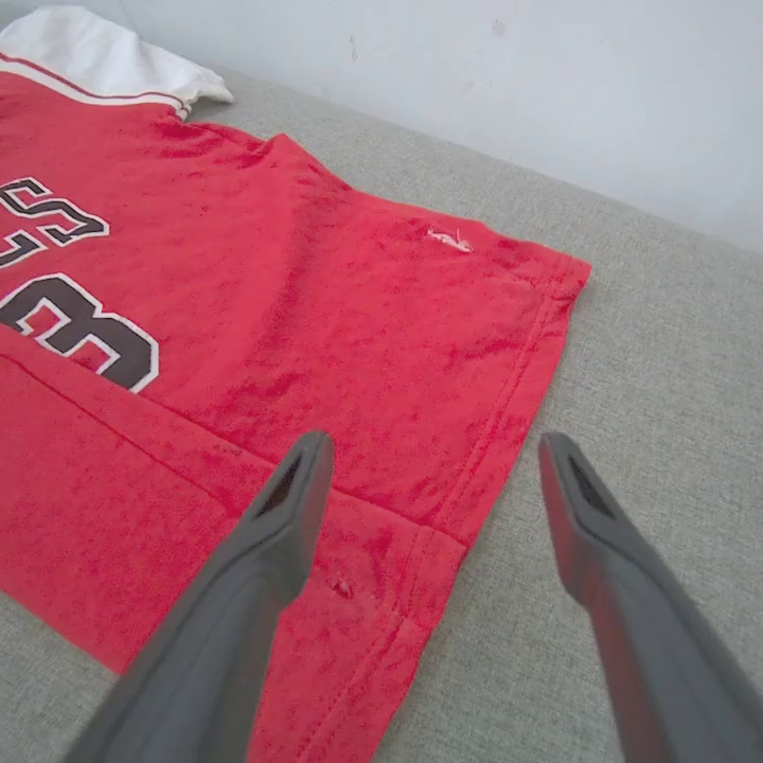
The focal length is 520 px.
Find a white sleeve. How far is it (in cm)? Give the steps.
Location: (61, 40)
Edges: (7, 28), (231, 96)
Size in the image = sqrt((231 - 7)^2 + (96 - 28)^2) = 234 px
Physical size: about 15.9 cm
Distance from the camera = focal length * physical size / size in the image = 520 * 15.9 / 234 = 35.3 cm
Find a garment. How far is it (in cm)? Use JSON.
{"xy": [264, 305], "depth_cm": 23.7}
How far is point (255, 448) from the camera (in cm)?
20.1
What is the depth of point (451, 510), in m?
0.20
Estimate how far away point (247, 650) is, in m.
0.07
